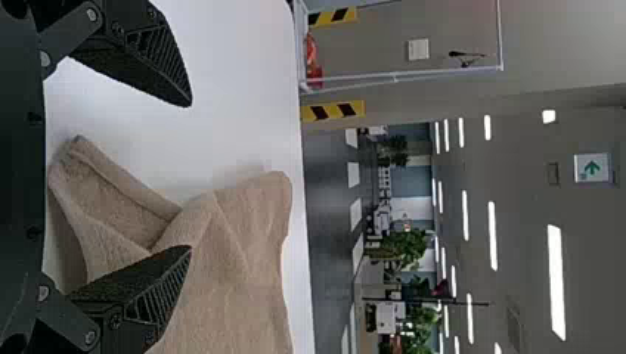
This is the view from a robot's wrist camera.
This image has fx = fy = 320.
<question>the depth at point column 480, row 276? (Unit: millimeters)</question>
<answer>6890 mm or so.</answer>
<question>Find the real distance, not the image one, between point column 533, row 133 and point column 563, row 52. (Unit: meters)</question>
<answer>My estimate is 2.596 m.</answer>
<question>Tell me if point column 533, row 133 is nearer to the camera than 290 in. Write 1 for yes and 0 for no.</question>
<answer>1</answer>
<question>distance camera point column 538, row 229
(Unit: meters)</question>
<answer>Its depth is about 4.011 m.</answer>
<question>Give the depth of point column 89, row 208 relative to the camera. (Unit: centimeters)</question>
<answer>Maybe 19.2 cm.</answer>
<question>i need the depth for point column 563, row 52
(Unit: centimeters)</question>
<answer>Close to 179.4 cm.</answer>
